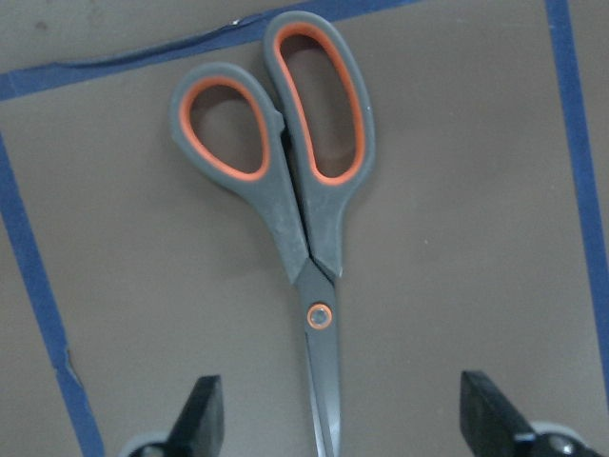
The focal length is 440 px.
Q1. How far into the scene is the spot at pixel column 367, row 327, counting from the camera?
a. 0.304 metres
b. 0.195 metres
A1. b.

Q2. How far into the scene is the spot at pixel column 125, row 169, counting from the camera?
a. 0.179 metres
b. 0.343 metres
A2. a.

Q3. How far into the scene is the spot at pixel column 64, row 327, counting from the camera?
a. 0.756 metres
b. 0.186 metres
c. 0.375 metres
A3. b.

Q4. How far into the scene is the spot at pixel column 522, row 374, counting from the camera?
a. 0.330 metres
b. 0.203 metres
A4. b.

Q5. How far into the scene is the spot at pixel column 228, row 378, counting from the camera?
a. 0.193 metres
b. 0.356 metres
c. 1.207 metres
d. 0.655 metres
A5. a.

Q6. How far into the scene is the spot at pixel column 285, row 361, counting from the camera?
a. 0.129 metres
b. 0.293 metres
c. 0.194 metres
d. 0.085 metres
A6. c.

